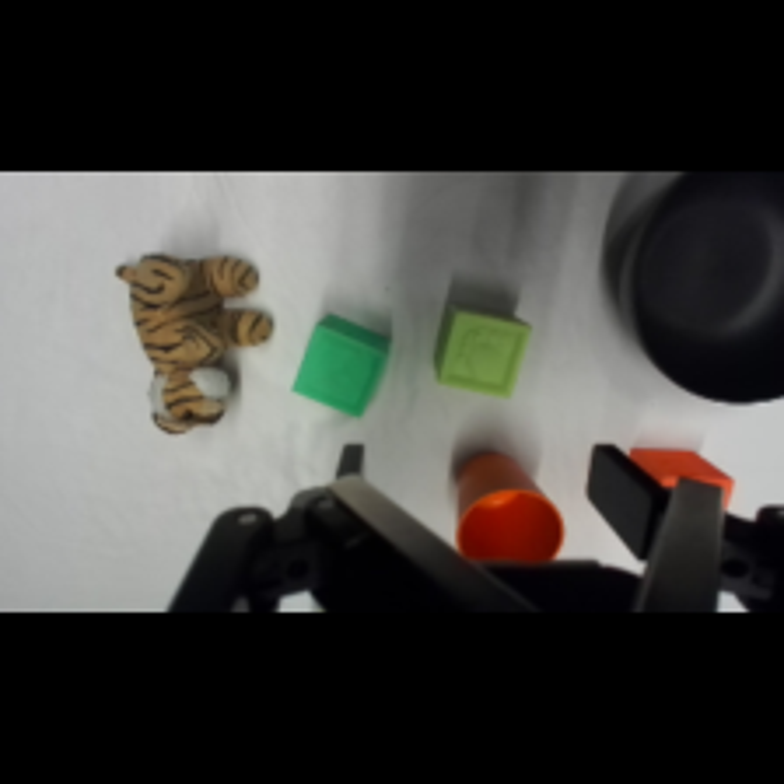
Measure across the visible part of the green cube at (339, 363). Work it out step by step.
True span: about 5.7 cm
Edges: (305, 350), (380, 380)
Apparent span = sqrt((380 - 305)^2 + (380 - 350)^2) = 81 px
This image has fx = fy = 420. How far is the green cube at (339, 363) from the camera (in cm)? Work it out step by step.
Distance = focal length * true span / apparent span = 420 * 5.7 / 81 = 29.6 cm
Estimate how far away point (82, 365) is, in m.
0.361
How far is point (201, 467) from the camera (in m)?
0.387
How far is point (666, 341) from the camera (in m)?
0.328
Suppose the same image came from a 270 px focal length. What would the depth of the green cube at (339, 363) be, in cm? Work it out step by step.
Distance = focal length * true span / apparent span = 270 * 5.7 / 81 = 19.0 cm
